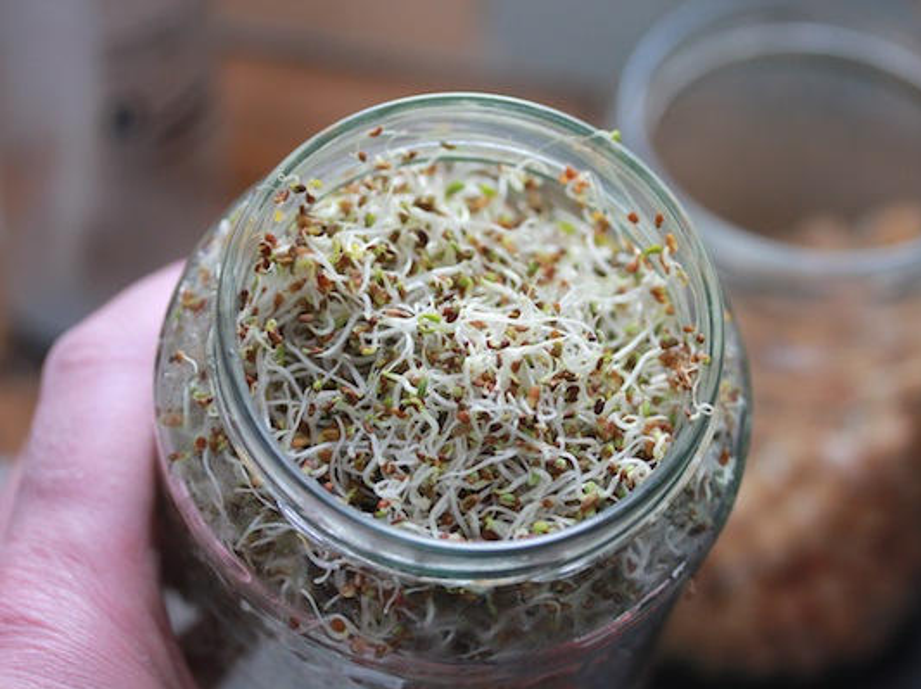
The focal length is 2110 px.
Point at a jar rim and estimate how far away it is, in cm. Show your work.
Pixel: (415, 544)
Opposite edges: (441, 94), (462, 581)
Apparent size = √((462 − 441)² + (581 − 94)²) = 487 px
Actual size ≈ 8.0 cm
Depth = focal length × actual size / apparent size = 2110 × 8.0 / 487 = 34.7 cm
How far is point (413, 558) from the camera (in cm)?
34.1
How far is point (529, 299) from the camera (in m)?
0.373
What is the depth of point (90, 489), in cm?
40.4
